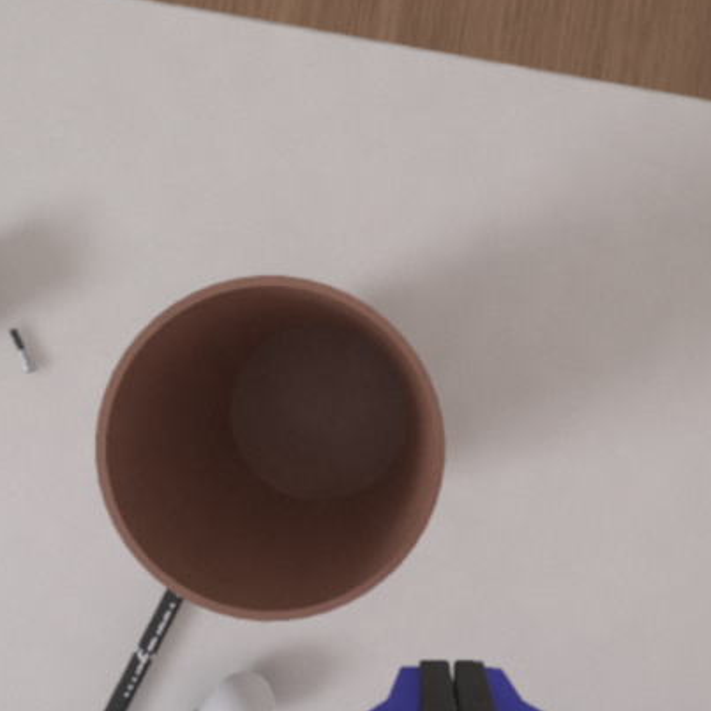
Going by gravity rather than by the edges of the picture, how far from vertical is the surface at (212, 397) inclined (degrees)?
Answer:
3°
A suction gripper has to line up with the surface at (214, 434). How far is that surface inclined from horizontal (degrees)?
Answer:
87°
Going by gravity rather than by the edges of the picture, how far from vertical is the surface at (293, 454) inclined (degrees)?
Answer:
90°
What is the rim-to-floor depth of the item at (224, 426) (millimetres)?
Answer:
114 mm
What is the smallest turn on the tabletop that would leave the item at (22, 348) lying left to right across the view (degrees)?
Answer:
68°
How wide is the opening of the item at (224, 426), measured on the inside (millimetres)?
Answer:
73 mm
